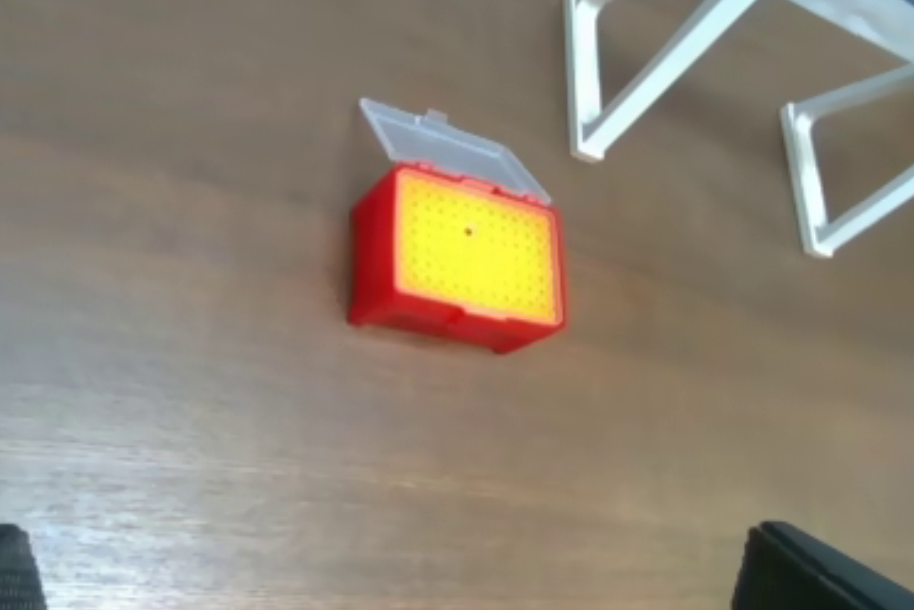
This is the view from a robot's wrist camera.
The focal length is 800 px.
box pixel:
(460, 261)
